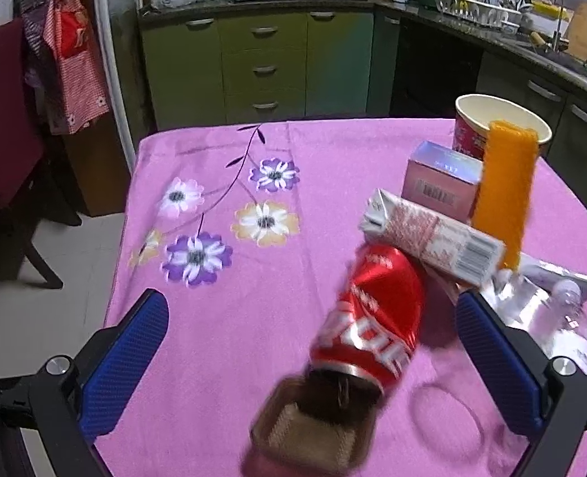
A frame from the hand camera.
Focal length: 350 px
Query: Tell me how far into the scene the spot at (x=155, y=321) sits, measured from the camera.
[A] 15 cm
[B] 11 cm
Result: [B] 11 cm
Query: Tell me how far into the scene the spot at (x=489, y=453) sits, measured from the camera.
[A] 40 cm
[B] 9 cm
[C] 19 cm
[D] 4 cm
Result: [C] 19 cm
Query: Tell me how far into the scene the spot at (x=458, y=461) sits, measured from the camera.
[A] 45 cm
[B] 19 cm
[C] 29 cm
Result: [B] 19 cm
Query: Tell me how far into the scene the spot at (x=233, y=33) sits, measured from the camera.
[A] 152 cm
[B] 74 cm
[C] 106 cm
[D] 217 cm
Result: [A] 152 cm
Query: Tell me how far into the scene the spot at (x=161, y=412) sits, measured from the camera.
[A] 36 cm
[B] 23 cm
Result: [B] 23 cm
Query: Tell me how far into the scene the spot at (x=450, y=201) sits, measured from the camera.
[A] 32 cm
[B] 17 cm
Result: [A] 32 cm
